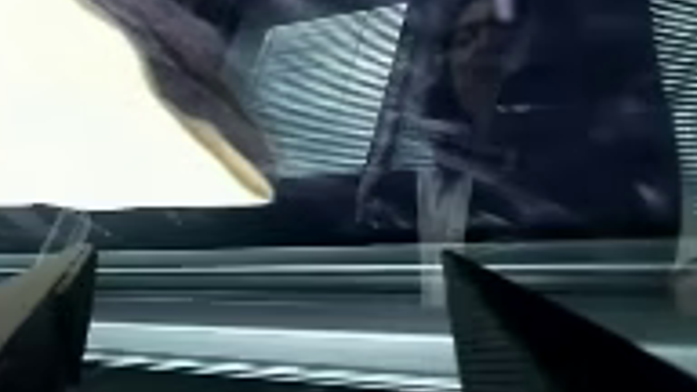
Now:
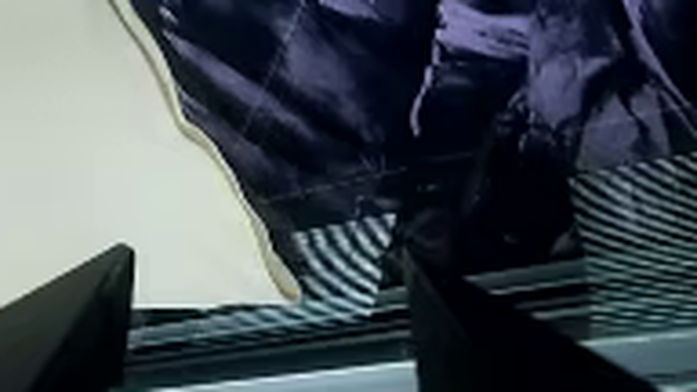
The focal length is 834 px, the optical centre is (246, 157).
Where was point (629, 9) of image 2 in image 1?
out of view
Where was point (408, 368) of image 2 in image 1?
[447, 334]
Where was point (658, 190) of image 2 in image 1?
out of view
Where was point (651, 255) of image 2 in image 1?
out of view
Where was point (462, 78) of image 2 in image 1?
out of view
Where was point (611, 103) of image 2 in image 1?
out of view
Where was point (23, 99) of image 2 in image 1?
out of view
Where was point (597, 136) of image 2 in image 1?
out of view
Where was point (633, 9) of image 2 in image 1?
out of view
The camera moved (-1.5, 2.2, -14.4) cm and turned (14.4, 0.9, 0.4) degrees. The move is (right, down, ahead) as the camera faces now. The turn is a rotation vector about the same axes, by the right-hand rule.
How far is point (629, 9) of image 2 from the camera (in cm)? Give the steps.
In image 1: out of view, so can't triangulate
Depth by eye ≈ 25.5 cm
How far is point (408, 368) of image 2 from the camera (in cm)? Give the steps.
In image 1: (447, 334)
Lens distortion: small
Without the rotation = (447, 334) rotated by (-14.4, -0.9, -0.4) degrees = (453, 568)
Parallax in y = 568 − 368 = 200 px
Pixels from centre = 568 − 157 = 411 px
Depth = (focal length × move down − pixels from centre × move ahead) / parallax = (834 × 2.2 − 411 × (-14.4)) / 200 = (1834.8 − (-5918.4)) / 200 = 7753.2 / 200 = 38.8 cm
